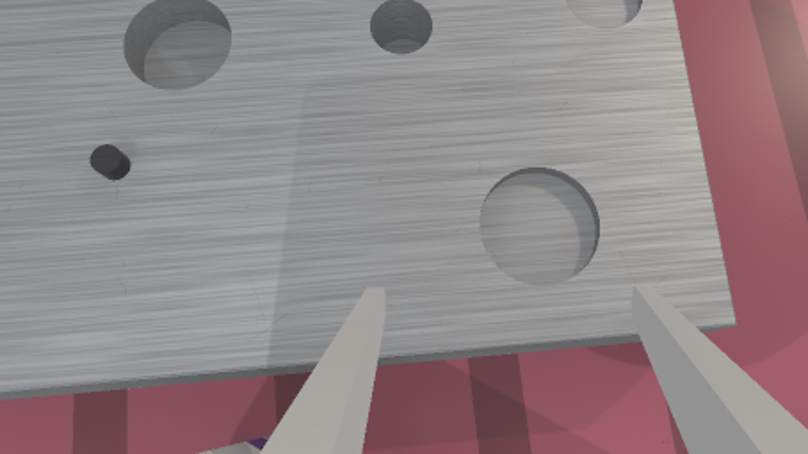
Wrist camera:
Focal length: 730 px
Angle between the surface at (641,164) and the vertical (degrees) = 90
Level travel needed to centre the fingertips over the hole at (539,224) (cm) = 2.5
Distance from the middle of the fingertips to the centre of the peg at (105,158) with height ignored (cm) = 9.9
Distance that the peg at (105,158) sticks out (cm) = 0.6
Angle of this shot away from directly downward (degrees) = 13
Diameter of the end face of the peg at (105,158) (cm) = 0.7
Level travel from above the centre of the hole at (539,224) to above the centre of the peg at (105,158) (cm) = 10.4
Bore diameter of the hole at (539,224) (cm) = 3.0
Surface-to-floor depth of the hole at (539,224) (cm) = 0.5
